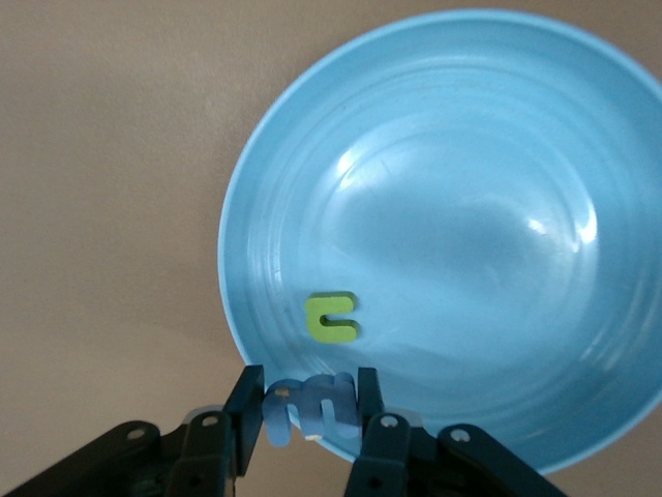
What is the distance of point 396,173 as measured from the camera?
0.18m

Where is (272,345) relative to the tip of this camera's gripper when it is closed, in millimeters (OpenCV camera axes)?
(-19, -18, 26)

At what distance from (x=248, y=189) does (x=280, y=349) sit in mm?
77

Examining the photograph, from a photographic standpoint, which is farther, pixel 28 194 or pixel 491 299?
pixel 28 194

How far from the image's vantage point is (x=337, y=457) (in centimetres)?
21.7

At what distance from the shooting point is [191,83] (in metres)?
0.19

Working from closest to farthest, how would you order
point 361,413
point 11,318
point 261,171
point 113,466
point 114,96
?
1. point 113,466
2. point 361,413
3. point 261,171
4. point 114,96
5. point 11,318

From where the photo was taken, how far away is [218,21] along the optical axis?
0.18 m

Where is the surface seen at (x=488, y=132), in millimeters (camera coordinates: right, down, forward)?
(67, -52, 172)

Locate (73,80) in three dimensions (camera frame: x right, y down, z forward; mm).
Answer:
(-128, -85, 195)

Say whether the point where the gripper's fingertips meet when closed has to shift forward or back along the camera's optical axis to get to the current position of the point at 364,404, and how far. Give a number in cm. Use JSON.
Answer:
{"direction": "back", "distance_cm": 3.4}

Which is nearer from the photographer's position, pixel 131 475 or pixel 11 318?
pixel 131 475

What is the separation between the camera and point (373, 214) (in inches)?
7.30

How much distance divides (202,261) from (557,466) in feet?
0.62

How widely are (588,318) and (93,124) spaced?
253 mm

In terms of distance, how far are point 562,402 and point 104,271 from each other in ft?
0.77

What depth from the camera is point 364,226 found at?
0.19 metres

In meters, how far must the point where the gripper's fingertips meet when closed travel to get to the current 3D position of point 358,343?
0.04

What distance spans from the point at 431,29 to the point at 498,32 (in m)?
0.03

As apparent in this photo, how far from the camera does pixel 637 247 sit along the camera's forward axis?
167 millimetres

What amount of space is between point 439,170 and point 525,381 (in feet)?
0.35

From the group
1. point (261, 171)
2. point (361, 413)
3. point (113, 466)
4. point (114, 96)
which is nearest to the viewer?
point (113, 466)

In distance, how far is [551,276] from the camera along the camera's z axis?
181 mm

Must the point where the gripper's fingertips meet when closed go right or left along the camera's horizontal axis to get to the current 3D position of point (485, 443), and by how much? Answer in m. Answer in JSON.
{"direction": "right", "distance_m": 0.050}

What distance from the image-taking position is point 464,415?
0.19m

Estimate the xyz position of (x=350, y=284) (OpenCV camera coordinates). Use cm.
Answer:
(0.8, 1.5, 19.2)

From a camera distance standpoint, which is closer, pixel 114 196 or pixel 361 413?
pixel 361 413
